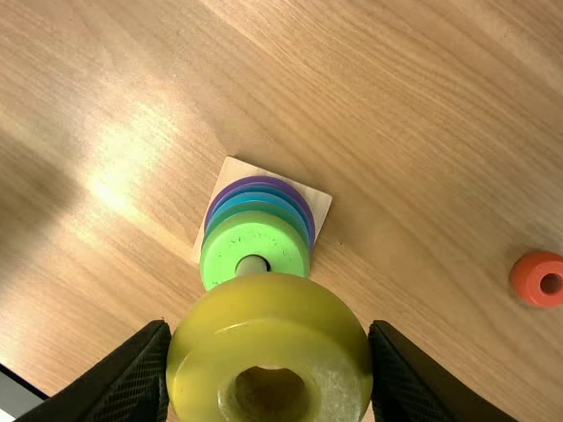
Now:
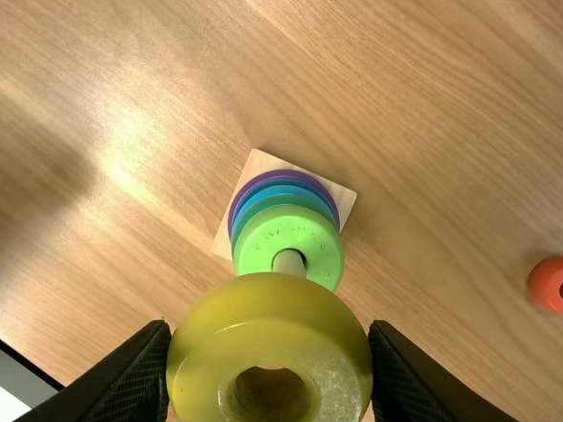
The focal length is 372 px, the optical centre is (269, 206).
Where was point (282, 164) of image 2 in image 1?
[256, 171]
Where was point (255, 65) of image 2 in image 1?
[227, 74]
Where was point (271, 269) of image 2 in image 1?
[235, 276]
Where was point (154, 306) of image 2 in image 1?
[139, 316]
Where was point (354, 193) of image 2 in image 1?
[330, 197]
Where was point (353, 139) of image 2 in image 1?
[327, 143]
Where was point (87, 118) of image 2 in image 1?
[64, 134]
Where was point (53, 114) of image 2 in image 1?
[31, 131]
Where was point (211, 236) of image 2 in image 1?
[191, 245]
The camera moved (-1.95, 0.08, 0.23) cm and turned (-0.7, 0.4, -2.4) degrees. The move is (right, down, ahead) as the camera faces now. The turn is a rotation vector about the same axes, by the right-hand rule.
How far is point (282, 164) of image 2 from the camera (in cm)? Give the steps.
In image 1: (256, 171)
Lens distortion: small
Corrected for the turn = (256, 171) rotated by (0.7, -0.4, 2.4) degrees = (255, 166)
Shift in x = 255 − 282 = -27 px
Pixels from centre = 255 − 269 = -14 px
Depth = (focal length × move right − pixels from centre × move ahead) / shift = (372 × (-1.95) − (-14) × 0.23) / (-27) = (-725.4 − (-3.22)) / (-27) = -722.18 / (-27) = 26.7 cm
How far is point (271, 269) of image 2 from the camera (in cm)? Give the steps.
In image 1: (235, 276)
Lens distortion: small
Corrected for the turn = (235, 276) rotated by (0.7, -0.4, 2.4) degrees = (230, 270)
Shift in x = 230 − 271 = -41 px
Pixels from centre = 230 − 269 = -39 px
Depth = (focal length × move right − pixels from centre × move ahead) / shift = (372 × (-1.95) − (-39) × 0.23) / (-41) = (-725.4 − (-8.97)) / (-41) = -716.43 / (-41) = 17.5 cm
